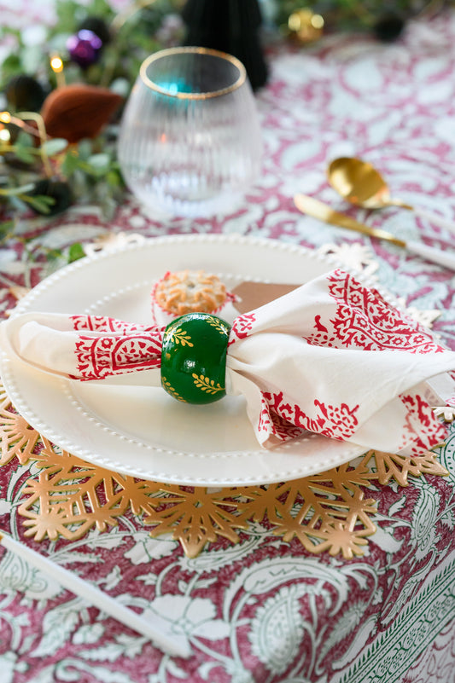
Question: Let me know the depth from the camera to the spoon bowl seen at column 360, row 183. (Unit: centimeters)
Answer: around 79.3 cm

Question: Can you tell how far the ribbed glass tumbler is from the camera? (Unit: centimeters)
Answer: around 72.7 cm

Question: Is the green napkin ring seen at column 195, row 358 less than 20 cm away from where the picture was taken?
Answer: no

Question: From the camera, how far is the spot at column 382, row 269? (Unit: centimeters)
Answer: around 72.2 cm

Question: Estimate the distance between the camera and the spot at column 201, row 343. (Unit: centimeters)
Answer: around 57.0 cm

